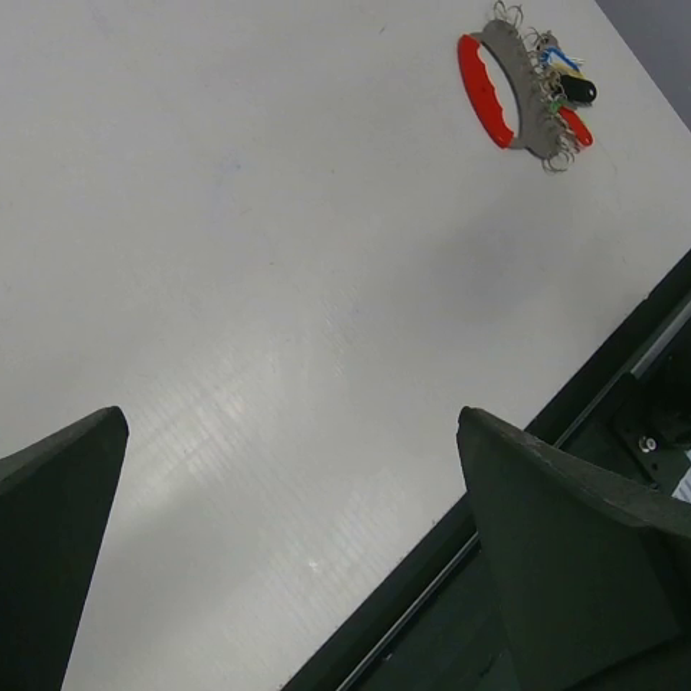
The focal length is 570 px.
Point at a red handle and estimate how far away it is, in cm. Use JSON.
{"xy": [480, 87], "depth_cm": 51.9}
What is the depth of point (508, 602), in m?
0.115
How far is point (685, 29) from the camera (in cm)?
60.3
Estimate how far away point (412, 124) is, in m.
0.486
